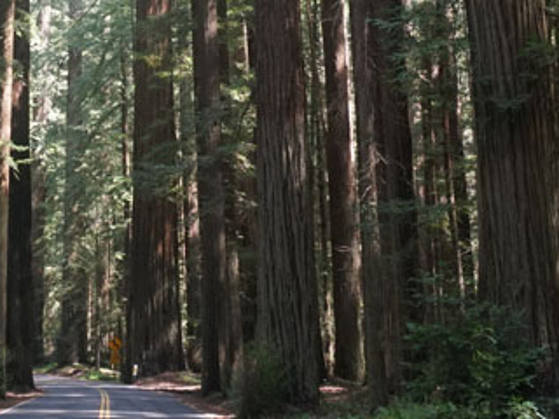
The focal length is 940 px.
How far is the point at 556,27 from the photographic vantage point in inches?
437

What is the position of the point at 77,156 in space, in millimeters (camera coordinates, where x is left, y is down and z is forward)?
(7322, -1931, 33334)

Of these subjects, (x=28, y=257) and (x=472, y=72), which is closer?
(x=472, y=72)

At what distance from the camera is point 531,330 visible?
970 cm

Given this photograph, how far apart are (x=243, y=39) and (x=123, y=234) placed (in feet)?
50.9

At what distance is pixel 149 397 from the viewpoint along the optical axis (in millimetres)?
22243

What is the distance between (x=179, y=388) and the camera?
1012 inches

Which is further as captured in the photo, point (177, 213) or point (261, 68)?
point (177, 213)

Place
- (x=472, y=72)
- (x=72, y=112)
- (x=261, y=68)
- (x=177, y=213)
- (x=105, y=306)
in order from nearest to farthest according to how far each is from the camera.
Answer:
(x=472, y=72), (x=261, y=68), (x=177, y=213), (x=72, y=112), (x=105, y=306)

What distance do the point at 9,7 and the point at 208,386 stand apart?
9.58m

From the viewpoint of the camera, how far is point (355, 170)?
19.4 meters

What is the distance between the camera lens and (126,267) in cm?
3721

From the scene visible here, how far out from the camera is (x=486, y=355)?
9.23 meters

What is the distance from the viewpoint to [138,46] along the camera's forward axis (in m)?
24.5

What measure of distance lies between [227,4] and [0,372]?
34.0ft

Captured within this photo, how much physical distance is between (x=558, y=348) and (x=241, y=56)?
17.5 meters

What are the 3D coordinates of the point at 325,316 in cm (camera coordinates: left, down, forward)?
(-126, 319, 2858)

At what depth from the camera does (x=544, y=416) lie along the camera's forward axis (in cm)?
931

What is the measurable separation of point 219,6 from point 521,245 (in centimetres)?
1385

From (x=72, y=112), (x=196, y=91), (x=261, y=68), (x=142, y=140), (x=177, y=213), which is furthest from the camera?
(x=72, y=112)

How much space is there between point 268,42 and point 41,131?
89.8 ft

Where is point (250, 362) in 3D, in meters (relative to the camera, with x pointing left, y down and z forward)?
(0.47, 2.27, 14.09)

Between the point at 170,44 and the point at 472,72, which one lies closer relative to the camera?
the point at 472,72
